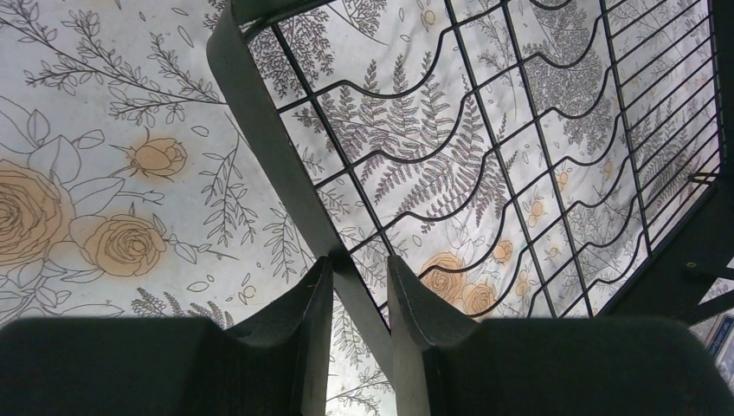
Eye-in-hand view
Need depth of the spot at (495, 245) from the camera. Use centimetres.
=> 26.0
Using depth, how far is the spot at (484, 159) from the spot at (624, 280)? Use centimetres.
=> 22.3
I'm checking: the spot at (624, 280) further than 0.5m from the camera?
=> no
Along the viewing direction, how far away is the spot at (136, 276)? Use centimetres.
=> 15.8
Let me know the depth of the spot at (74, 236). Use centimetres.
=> 14.6
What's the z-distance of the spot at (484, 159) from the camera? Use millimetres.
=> 244
